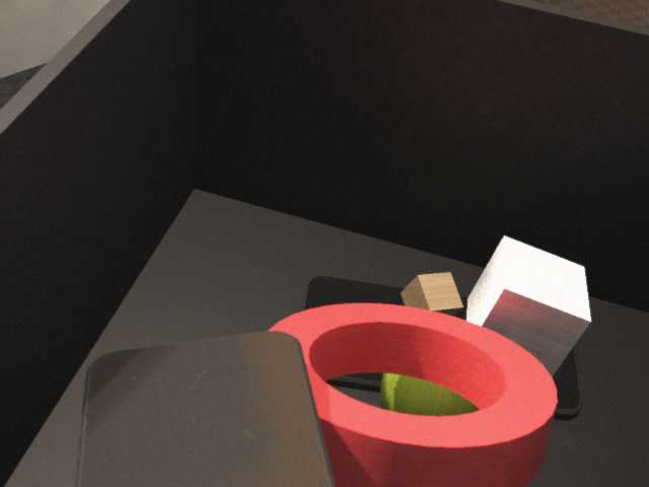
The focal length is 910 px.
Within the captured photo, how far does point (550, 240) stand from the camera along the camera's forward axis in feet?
1.69

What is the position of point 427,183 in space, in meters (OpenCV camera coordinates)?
(0.058, -0.034, 0.514)

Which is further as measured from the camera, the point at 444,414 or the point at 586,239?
the point at 586,239

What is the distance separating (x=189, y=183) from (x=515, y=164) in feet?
0.64

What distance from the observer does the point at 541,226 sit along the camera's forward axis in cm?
51.1

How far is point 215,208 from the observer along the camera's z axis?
555mm

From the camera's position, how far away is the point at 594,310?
0.53m

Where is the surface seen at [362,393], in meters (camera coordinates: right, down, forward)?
(0.019, 0.076, 0.464)

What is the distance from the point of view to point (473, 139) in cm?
48.7

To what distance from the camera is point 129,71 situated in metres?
0.42

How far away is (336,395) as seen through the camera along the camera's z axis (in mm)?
320

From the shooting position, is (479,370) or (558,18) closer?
(479,370)

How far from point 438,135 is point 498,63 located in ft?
0.18

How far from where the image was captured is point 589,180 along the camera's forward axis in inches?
19.00

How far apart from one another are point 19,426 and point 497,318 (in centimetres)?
21.6

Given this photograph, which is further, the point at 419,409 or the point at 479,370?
the point at 419,409

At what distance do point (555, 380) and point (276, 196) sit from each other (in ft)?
0.64
